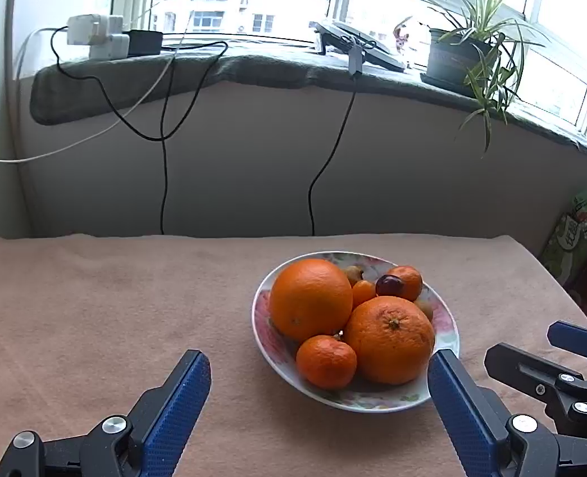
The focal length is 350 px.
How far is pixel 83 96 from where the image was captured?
0.398 metres

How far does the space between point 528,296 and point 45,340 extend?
55.3cm

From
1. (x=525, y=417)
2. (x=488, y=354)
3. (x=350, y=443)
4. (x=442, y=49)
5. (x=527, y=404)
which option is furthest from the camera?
(x=442, y=49)

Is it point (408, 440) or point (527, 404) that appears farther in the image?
point (527, 404)

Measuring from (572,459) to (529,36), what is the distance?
1773 millimetres

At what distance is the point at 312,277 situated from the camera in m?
0.248

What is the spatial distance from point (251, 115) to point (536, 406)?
492 mm

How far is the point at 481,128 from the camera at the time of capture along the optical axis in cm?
54.4

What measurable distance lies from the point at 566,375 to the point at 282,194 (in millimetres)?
474

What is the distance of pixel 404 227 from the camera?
2.063 feet

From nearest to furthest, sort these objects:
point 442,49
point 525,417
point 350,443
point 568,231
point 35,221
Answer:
1. point 525,417
2. point 350,443
3. point 35,221
4. point 442,49
5. point 568,231

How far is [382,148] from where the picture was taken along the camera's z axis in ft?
1.749

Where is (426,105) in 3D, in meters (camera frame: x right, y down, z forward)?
(0.212, -0.221, 0.508)

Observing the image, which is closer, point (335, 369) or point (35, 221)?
point (335, 369)

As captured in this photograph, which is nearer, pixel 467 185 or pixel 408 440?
pixel 408 440

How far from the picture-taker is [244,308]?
313 millimetres

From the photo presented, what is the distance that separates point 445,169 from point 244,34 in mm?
928

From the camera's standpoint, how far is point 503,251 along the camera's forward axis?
0.462 meters

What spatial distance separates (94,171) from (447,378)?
532mm

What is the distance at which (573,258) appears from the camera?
0.675m

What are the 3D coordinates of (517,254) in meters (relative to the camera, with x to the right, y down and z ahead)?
(0.351, 0.020, 0.460)

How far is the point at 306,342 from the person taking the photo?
8.94 inches

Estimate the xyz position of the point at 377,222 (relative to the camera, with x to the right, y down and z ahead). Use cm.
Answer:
(15.1, -3.0, 60.9)
